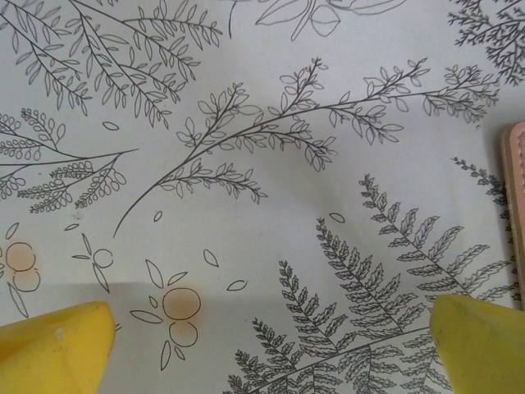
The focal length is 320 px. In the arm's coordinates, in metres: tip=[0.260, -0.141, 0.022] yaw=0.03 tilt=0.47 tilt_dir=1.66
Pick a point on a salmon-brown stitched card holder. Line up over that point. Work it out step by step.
Salmon-brown stitched card holder: at (513, 144)
Where the gripper would land: (272, 304)
Gap right in the picture ≈ 0.074 m
Gap up in the picture ≈ 0.050 m
Picture right, in the arm's axes = (cos(yaw), sin(yaw)) = (cos(0.03), sin(0.03)) = (1.000, 0.030)
Picture up, in the arm's axes = (-sin(yaw), cos(yaw)) = (-0.030, 1.000)
Move = gap right × picture right + gap up × picture up = 0.074 × (1.000, 0.030) + 0.050 × (-0.030, 1.000) = (0.072, 0.052) m
New position = tip + move = (0.260, -0.141) + (0.072, 0.052) = (0.332, -0.089) m
Length of the move = √(0.072² + 0.052²) = 0.089 m
Lined up already (within 0.02 m)? 0.089 ≥ 0.02, so no
